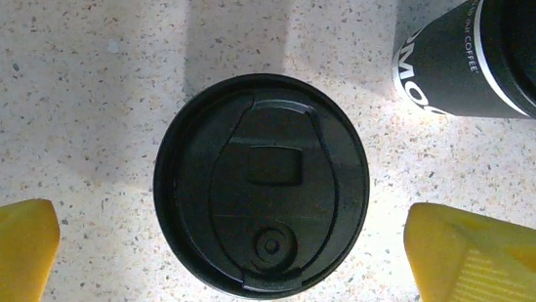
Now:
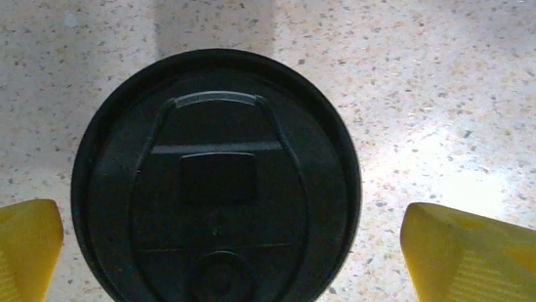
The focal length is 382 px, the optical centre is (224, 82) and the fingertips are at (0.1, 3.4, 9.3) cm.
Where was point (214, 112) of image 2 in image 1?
[276, 116]
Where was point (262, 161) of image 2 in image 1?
[307, 155]
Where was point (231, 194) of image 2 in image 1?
[286, 176]
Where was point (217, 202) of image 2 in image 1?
[275, 181]
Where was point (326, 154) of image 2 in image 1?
[351, 154]
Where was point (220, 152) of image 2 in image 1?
[278, 146]
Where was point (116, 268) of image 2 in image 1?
[197, 227]
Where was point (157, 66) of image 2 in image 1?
[232, 82]
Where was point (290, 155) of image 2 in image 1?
[327, 153]
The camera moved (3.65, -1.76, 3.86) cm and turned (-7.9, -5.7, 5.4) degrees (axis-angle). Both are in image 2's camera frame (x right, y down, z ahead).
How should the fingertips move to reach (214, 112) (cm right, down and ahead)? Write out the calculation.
Same point in image 1: (276, 116)
Lens distortion: small
Without the rotation = (276, 116) rotated by (7.9, 5.7, -5.4) degrees = (316, 56)
Shift in x = 316 - 214 = 102 px
Pixels from centre = 316 - 224 = 92 px
Depth = (focal length * move right - pixels from centre * move ahead) / shift = (382 * 3.65 - 92 * 3.86) / 102 = (1394.3 - 355.12) / 102 = 1039.18 / 102 = 10.2 cm
Right of the camera = (x - centre x) * depth / focal length = (214 - 224) * 10.2 / 382 = -0.3 cm
Down from the camera = (y - centre y) * depth / focal length = (112 - 82) * 10.2 / 382 = 0.8 cm
Offset = (right, down, depth) - fingertips = (-0.3, 0.8, 10.2) - (0.1, 3.4, 9.3) = (-0.4, -2.6, 0.9) cm
Between the fingers? no
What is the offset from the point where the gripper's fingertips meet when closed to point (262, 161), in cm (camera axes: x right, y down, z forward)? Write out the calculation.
Same point in image 1: (307, 155)
Lens distortion: small
Without the rotation = (307, 155) rotated by (7.9, 5.7, -5.4) degrees = (350, 93)
Shift in x = 350 - 262 = 88 px
Pixels from centre = 350 - 224 = 126 px
Depth = (focal length * move right - pixels from centre * move ahead) / shift = (382 * 3.65 - 126 * 3.86) / 88 = (1394.3 - 486.36) / 88 = 907.94 / 88 = 10.3 cm
Right of the camera = (x - centre x) * depth / focal length = (262 - 224) * 10.3 / 382 = 1.0 cm
Down from the camera = (y - centre y) * depth / focal length = (161 - 82) * 10.3 / 382 = 2.1 cm
Offset = (right, down, depth) - fingertips = (1.0, 2.1, 10.3) - (0.1, 3.4, 9.3) = (0.9, -1.3, 1.0) cm
Between the fingers? maybe
